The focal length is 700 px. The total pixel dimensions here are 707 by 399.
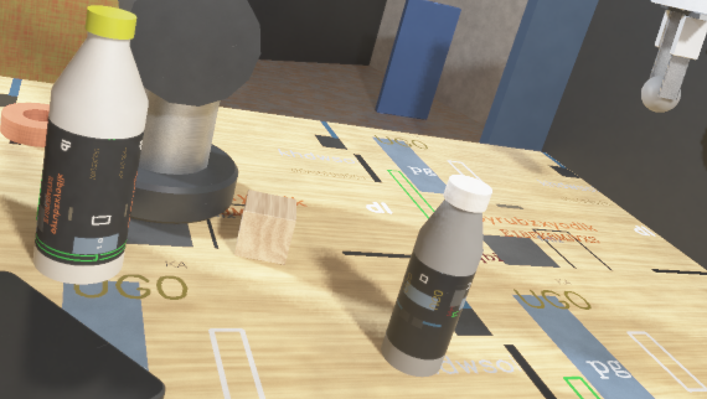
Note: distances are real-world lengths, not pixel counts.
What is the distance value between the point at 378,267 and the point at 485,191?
0.636ft

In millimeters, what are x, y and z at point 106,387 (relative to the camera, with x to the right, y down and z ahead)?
(-139, 105, 401)

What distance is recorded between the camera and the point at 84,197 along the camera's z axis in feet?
1.53

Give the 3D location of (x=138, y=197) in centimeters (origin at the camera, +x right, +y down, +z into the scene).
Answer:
(-17.8, -0.2, 58.2)

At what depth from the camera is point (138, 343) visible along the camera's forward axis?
454 mm

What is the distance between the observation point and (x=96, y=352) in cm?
42.5

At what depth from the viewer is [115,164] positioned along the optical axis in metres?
0.47

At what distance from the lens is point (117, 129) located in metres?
0.45

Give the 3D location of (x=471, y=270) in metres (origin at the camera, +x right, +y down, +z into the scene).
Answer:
(0.080, 0.048, 0.470)

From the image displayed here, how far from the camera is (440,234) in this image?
460mm

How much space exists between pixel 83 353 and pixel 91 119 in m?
0.14

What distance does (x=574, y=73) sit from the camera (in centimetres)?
107.1

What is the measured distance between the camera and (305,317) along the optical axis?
1.731 ft

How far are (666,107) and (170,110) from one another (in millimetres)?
549

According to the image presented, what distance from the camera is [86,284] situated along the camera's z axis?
496 millimetres

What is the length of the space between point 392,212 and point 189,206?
0.23 metres
